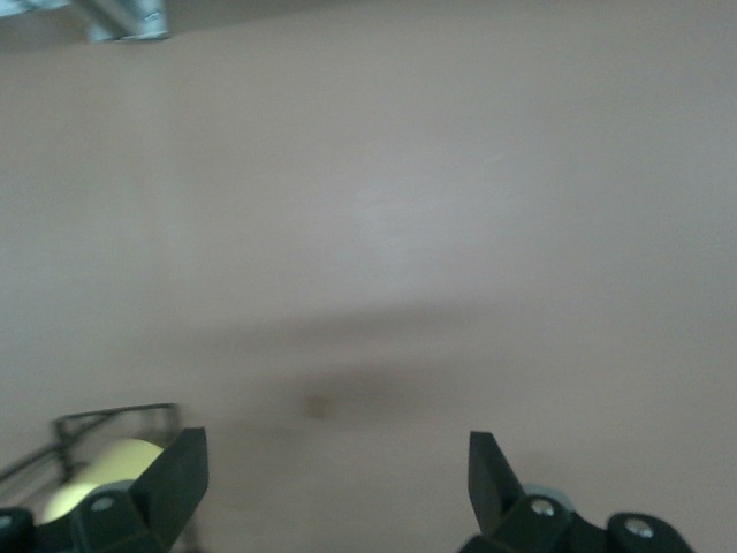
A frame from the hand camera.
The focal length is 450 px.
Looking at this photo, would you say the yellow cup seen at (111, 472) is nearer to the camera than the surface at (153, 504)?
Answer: no
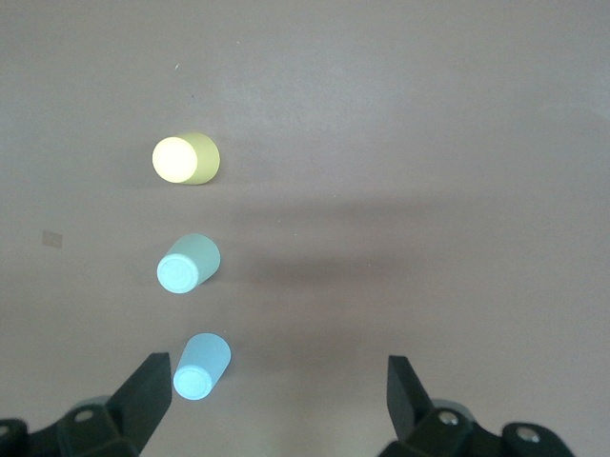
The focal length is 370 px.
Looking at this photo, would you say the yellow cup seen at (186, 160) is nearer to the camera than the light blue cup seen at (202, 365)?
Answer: yes
